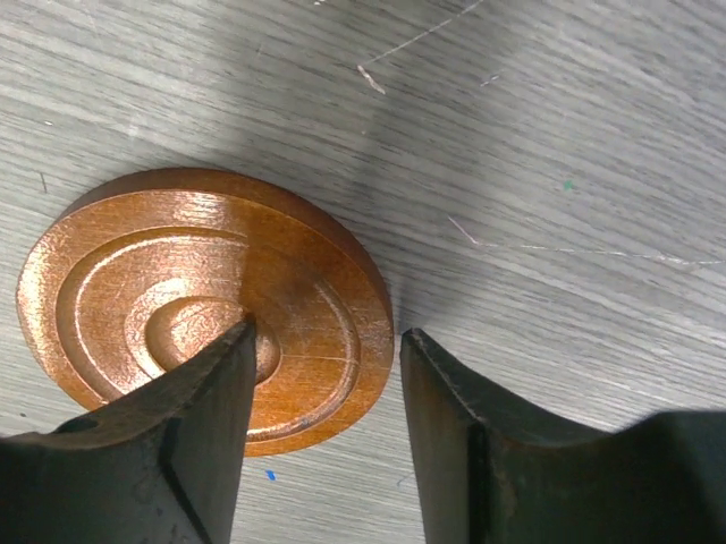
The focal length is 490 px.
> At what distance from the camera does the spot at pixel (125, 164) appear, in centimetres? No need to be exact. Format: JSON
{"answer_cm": 12}
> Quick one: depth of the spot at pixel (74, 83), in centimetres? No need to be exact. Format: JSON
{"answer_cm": 11}
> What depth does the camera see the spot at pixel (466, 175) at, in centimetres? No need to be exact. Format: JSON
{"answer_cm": 12}
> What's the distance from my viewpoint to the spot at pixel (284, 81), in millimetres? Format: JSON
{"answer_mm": 109}
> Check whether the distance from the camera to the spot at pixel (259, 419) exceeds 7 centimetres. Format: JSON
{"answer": true}
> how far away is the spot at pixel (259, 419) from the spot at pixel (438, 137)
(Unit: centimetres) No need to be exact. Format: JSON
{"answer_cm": 11}
